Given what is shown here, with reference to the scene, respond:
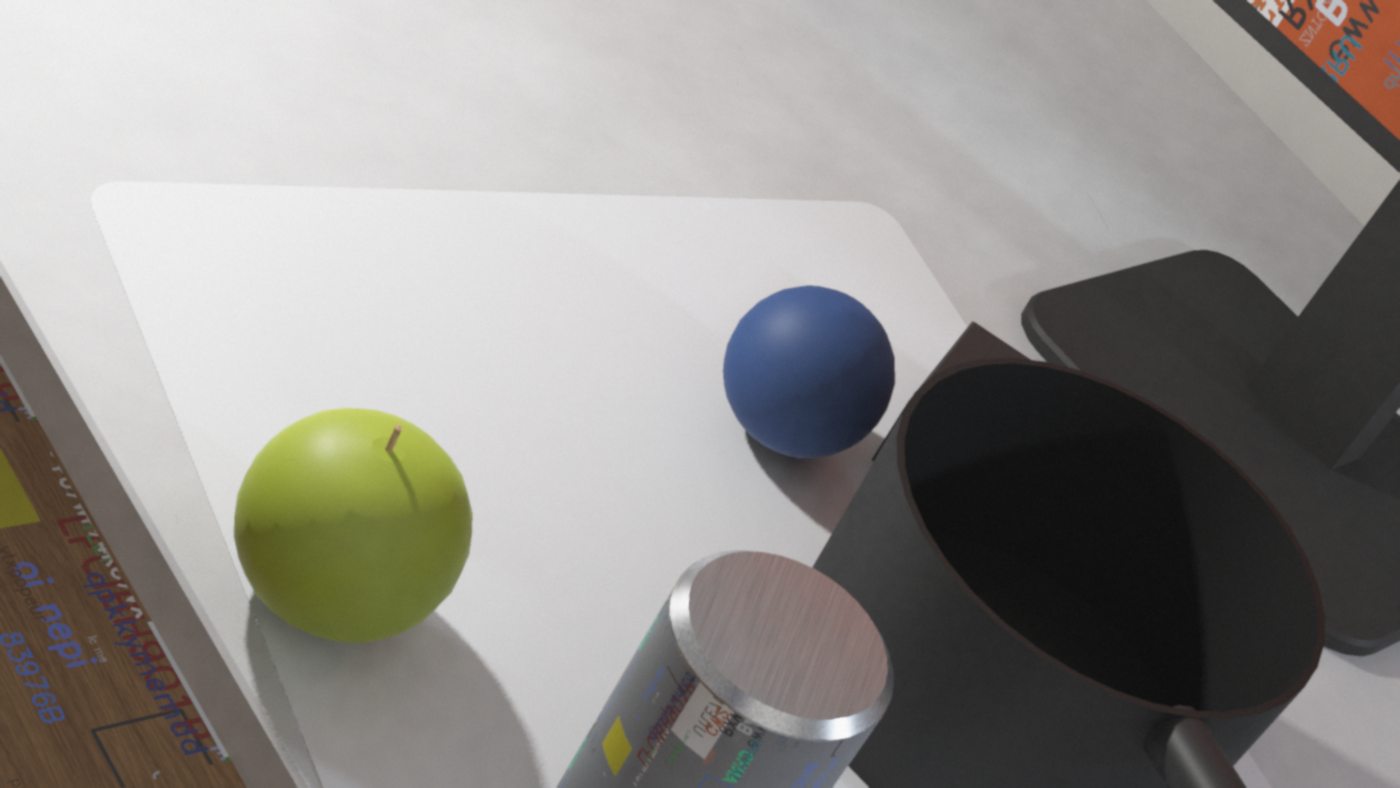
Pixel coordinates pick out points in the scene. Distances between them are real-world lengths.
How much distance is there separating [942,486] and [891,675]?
22.0cm

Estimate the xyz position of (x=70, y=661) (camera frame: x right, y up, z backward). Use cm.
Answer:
(-41.4, -17.6, -169.0)

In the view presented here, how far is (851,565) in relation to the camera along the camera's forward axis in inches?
35.46

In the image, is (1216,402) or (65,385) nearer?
(65,385)

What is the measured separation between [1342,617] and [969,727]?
0.274 metres

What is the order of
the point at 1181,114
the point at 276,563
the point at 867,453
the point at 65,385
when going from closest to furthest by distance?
1. the point at 276,563
2. the point at 65,385
3. the point at 867,453
4. the point at 1181,114

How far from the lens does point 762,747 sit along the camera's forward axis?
2.468 ft

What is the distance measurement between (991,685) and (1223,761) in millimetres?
79

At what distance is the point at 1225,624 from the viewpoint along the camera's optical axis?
97.0 centimetres

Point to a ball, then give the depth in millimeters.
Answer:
(809, 371), 971 millimeters

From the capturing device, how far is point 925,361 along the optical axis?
110.3 centimetres

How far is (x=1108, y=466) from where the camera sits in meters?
0.989

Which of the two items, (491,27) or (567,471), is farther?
(491,27)

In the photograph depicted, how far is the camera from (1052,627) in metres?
1.000

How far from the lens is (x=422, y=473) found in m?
0.820

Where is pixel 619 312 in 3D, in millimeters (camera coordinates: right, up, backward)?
(-33, 33, -1041)

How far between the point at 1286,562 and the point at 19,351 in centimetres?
46.5

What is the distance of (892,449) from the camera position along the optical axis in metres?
0.892
